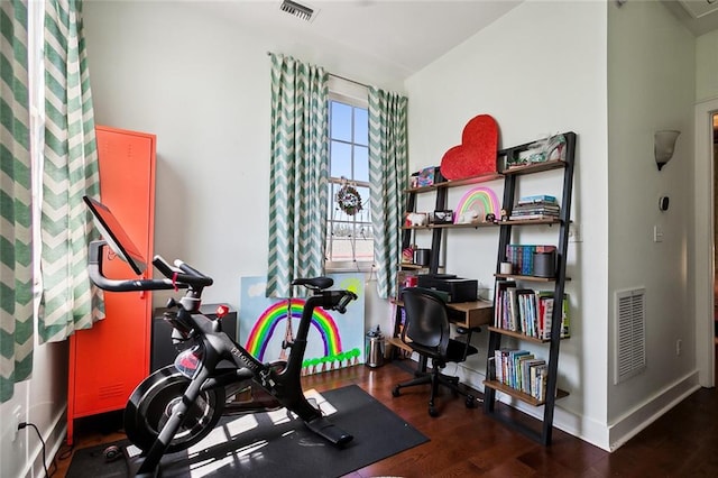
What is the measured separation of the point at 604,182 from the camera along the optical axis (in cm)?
204

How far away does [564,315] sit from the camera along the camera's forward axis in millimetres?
2143

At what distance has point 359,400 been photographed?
251 cm

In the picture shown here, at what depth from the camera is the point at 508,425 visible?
2.20m

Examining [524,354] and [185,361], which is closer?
[185,361]

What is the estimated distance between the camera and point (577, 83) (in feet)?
7.22

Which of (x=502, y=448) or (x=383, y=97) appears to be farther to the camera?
(x=383, y=97)

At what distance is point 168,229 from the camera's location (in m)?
2.50

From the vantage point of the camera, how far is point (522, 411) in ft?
7.90

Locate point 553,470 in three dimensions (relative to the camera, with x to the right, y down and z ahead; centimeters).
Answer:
(108, 129, 177)

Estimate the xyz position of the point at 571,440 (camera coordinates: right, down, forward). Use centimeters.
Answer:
(138, 130, 206)

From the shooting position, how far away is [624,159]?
84.9 inches

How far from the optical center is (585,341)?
2121mm

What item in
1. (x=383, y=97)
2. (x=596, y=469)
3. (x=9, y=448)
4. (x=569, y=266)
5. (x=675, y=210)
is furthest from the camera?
(x=383, y=97)

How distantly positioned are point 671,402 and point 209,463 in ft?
11.1

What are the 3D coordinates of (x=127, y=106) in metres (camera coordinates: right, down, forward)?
(-1.73, -0.99, 2.38)

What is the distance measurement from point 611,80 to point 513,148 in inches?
27.5

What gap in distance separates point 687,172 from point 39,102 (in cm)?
471

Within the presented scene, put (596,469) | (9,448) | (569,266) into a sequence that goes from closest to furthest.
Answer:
(9,448) < (596,469) < (569,266)

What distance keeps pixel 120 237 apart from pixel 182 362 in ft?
2.52

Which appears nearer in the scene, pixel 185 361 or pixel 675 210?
pixel 185 361

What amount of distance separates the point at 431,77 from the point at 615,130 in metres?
1.92

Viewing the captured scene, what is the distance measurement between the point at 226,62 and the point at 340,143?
125 cm
